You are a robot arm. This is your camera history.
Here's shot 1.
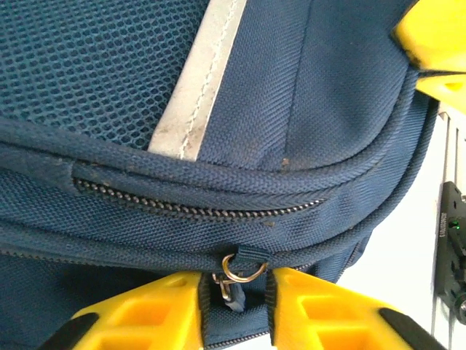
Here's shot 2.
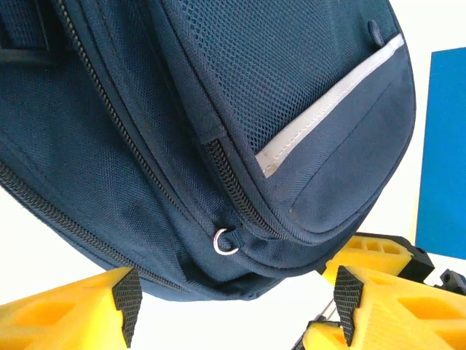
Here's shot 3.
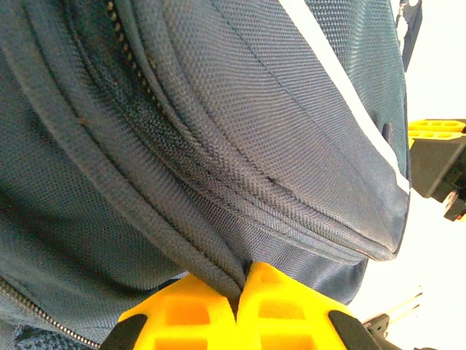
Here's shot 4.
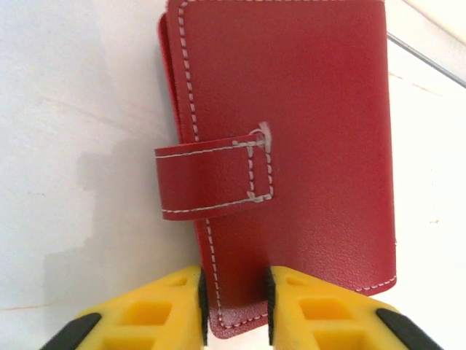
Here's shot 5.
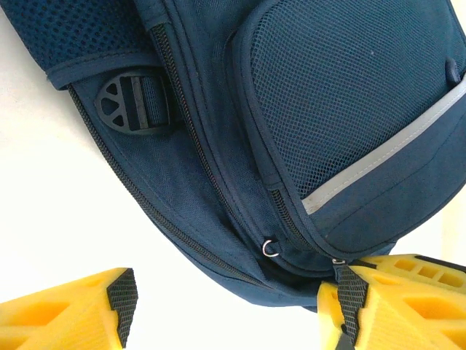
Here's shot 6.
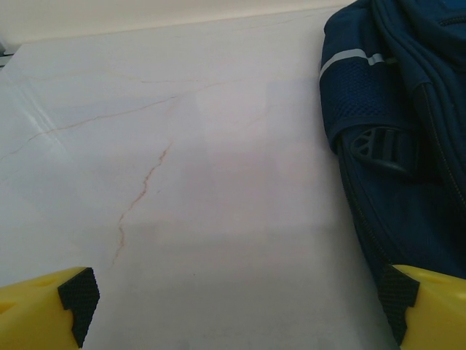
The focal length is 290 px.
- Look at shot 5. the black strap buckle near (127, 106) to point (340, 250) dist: 13.7 cm
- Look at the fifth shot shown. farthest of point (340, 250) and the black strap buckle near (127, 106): point (340, 250)
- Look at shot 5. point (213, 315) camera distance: 22.0 cm
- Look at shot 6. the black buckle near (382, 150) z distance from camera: 16.2 cm
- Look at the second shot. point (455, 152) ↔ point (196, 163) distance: 65.0 cm
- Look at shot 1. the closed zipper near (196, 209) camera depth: 6.3 cm
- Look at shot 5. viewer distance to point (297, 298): 18.8 cm
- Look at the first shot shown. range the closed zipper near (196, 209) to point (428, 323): 32.6 cm
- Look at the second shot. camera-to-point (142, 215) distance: 11.9 cm
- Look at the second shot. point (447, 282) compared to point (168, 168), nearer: point (168, 168)
